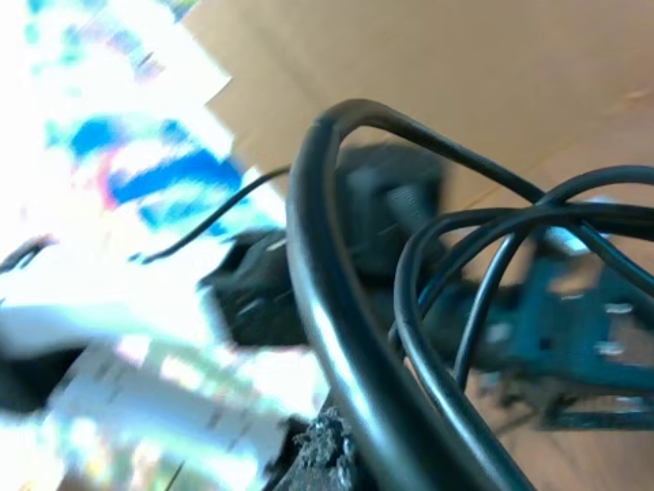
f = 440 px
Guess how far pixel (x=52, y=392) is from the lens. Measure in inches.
14.1 inches.
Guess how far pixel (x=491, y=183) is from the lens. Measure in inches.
34.7 inches.
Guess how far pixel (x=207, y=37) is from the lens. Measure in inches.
31.3 inches.
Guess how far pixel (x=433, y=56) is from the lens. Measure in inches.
30.2 inches.
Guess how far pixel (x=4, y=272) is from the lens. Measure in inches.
12.9 inches.
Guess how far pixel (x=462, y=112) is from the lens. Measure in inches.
31.8 inches.
